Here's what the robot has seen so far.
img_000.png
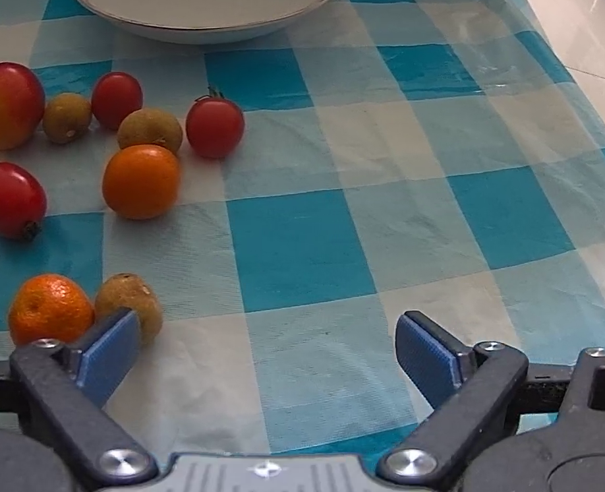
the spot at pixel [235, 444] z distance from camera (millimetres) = 164
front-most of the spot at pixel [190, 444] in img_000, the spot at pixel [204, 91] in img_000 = spot at pixel [190, 444] in img_000
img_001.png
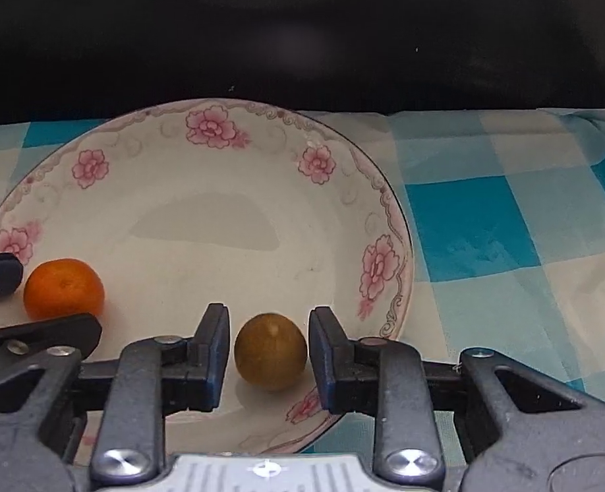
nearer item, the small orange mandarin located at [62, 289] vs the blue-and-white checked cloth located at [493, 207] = small orange mandarin
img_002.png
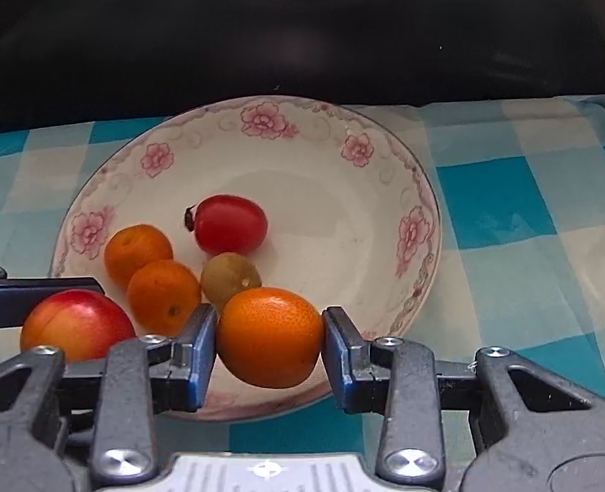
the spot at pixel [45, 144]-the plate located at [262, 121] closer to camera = plate located at [262, 121]
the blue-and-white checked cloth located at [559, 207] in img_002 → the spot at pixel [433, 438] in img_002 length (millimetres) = 219
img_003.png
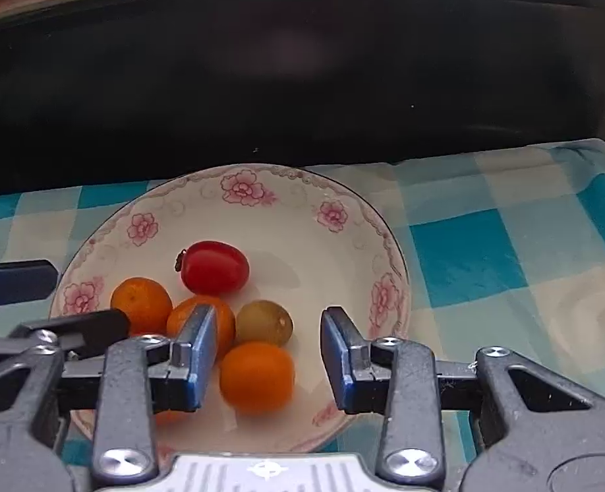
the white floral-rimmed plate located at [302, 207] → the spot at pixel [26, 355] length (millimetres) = 208
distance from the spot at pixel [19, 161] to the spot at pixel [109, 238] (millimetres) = 147
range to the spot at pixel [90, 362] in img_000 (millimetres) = 92
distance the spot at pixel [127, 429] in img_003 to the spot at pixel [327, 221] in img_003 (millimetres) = 216
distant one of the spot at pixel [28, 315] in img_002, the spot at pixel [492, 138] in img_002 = spot at pixel [492, 138] in img_002
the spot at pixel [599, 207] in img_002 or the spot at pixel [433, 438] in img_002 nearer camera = spot at pixel [433, 438] in img_002
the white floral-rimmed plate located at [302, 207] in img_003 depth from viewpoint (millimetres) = 281
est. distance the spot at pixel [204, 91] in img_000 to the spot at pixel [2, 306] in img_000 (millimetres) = 158
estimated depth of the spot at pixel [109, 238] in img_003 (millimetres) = 272
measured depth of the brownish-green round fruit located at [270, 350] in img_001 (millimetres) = 134
